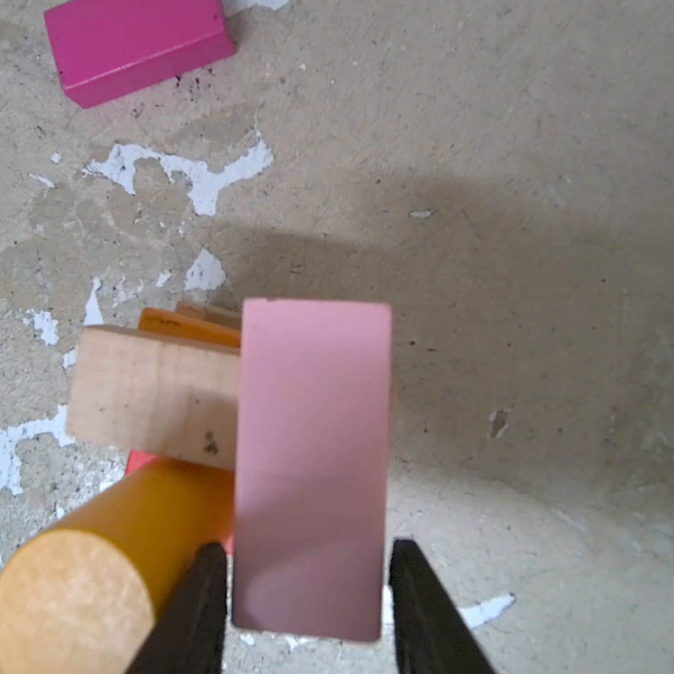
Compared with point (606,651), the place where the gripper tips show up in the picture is higher.
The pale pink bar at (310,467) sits 0.023 metres from the gripper's fingertips.
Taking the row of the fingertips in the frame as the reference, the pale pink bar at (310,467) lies above it.
